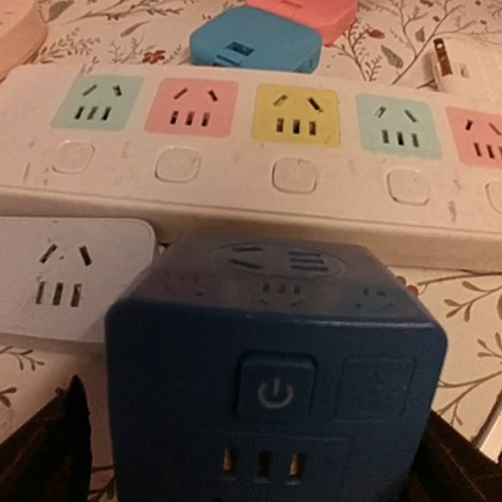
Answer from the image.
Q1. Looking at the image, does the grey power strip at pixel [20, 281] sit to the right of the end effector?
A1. no

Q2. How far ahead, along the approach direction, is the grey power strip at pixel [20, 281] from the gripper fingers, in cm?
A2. 3.8 centimeters

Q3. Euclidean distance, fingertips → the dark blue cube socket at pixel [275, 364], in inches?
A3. 1.7 inches

